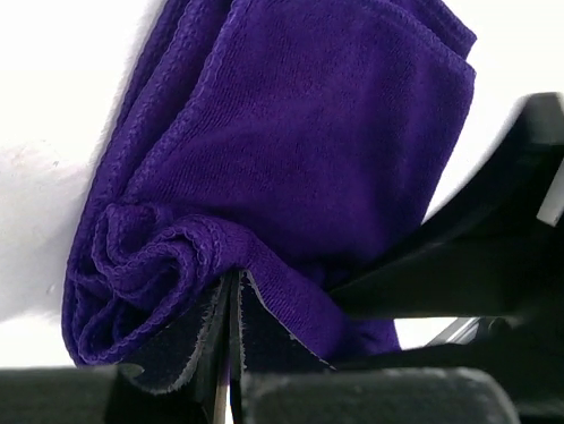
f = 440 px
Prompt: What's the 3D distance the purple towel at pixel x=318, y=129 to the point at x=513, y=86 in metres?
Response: Somewhere around 0.176 m.

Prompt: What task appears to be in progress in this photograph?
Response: Grasping or folding a cloth

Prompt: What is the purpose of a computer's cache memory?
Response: Cache memory stores frequently used data so that the processor can access it more quickly.

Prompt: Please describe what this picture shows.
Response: A close view shows a folded purple cloth with stitched edges lying on a white surface, with black gripper parts reaching over it from the bottom and right.

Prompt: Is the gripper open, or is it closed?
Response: The gripper appears to be partly open, with its dark fingers set apart around part of the fabric.

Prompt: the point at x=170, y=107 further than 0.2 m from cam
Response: no

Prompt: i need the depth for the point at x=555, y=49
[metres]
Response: Depth: 0.293 m.

